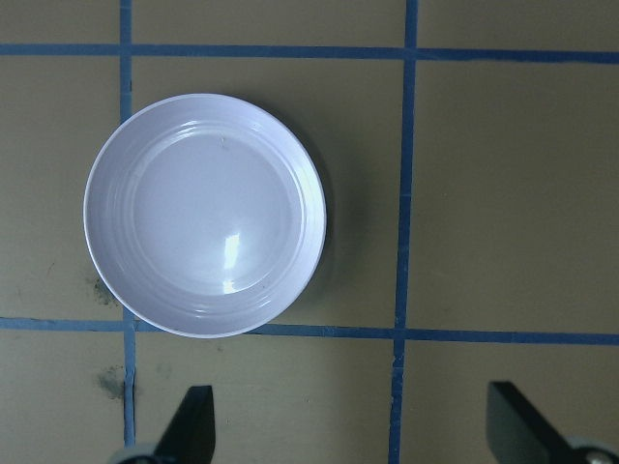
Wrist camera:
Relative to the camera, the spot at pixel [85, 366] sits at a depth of forty-one centimetres.
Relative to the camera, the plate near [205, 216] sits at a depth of thirty-nine centimetres.
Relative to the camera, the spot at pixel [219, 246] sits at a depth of thirty-nine centimetres.
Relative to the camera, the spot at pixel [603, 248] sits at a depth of thirty-eight centimetres.
